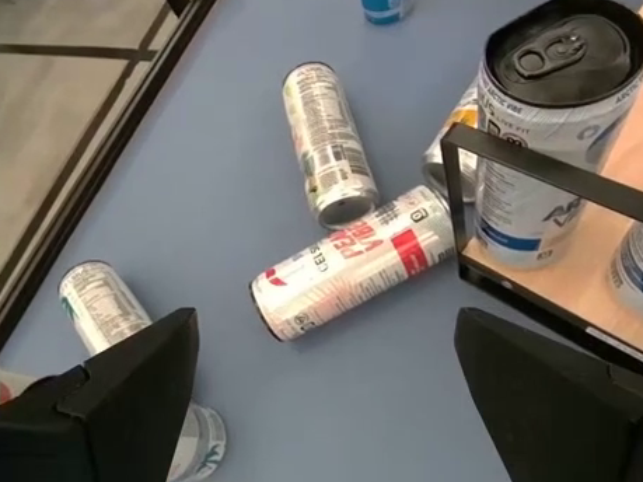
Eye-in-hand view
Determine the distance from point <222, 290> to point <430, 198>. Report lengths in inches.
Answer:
7.9 inches.
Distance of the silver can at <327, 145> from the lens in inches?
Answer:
14.8 inches.
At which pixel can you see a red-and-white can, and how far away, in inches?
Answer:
<355, 264>, 12.8 inches
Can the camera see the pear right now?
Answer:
No.
